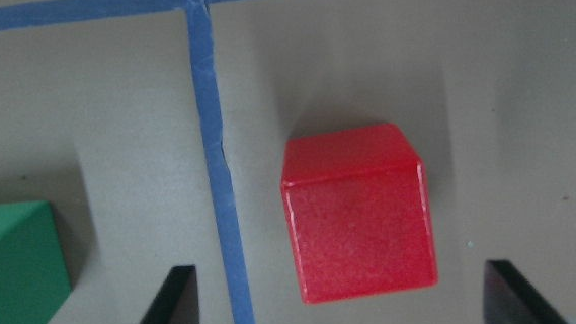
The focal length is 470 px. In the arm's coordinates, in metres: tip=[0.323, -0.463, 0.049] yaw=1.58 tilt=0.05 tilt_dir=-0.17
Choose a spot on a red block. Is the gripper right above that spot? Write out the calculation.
Red block: pixel (353, 188)
Going straight down, the gripper lands at: (336, 264)
Error right in the picture ≈ 0.006 m
Error up in the picture ≈ 0.028 m
Picture right, in the arm's axes = (cos(yaw), sin(yaw)) = (cos(1.58), sin(1.58)) = (-0.009, 1.000)
Picture up, in the arm's axes = (-sin(yaw), cos(yaw)) = (-1.000, -0.009)
Move = error right × picture right + error up × picture up = 0.006 × (-0.009, 1.000) + 0.028 × (-1.000, -0.009) = (-0.028, 0.006) m
Target = tip + move = (0.323, -0.463) + (-0.028, 0.006) = (0.295, -0.457) m
Length of the move = √((-0.028)² + 0.006²) = 0.029 m
Lined up (within 0.02 m)? 0.029 ≥ 0.02, so no
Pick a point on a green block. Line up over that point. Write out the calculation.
Green block: pixel (22, 279)
Going straight down, the gripper lands at: (336, 264)
Error right in the picture ≈ -0.125 m
Error up in the picture ≈ -0.015 m
Picture right, in the arm's axes = (cos(yaw), sin(yaw)) = (cos(1.58), sin(1.58)) = (-0.009, 1.000)
Picture up, in the arm's axes = (-sin(yaw), cos(yaw)) = (-1.000, -0.009)
Move = error right × picture right + error up × picture up = -0.125 × (-0.009, 1.000) + (-0.015) × (-1.000, -0.009) = (0.016, -0.125) m
Target = tip + move = (0.323, -0.463) + (0.016, -0.125) = (0.339, -0.588) m
Length of the move = √(0.016² + (-0.125)²) = 0.126 m
Lined up already (within 0.02 m)? 0.126 ≥ 0.02, so no
